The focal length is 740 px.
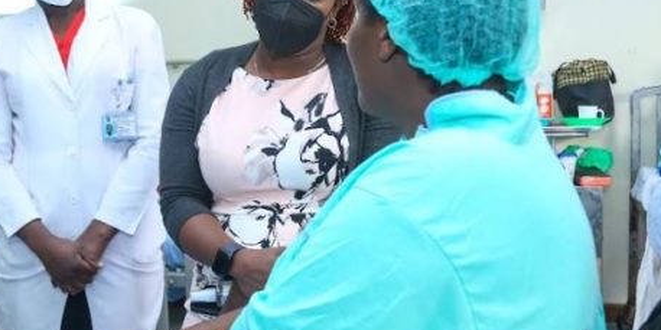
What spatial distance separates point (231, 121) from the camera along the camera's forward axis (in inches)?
57.8

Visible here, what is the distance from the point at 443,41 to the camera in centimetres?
87

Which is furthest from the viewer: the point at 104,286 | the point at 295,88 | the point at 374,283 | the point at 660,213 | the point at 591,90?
the point at 591,90

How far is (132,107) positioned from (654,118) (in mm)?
3234

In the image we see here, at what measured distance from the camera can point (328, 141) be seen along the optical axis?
1449 millimetres

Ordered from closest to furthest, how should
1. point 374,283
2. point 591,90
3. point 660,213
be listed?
point 374,283 → point 660,213 → point 591,90

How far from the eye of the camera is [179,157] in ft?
4.93

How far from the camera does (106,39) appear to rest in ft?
6.45

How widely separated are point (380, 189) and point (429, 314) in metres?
0.13

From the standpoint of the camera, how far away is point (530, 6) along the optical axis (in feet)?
2.99

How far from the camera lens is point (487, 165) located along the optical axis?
780 millimetres

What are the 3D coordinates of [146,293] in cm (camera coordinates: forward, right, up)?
(197, -50, -35)

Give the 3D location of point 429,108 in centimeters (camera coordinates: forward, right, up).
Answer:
(88, 11, 7)

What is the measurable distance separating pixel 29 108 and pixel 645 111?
3452mm

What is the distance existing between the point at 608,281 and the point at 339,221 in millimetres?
3949

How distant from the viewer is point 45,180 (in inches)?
75.1

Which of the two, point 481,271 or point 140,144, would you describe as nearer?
point 481,271

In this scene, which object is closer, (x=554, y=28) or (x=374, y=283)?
(x=374, y=283)

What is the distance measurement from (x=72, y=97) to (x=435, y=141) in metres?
1.37

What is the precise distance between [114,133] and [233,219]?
0.62 m

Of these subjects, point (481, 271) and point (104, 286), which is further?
point (104, 286)

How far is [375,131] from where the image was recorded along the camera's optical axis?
4.87ft

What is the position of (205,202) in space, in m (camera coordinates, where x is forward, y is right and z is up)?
(1.52, -0.26, -0.08)
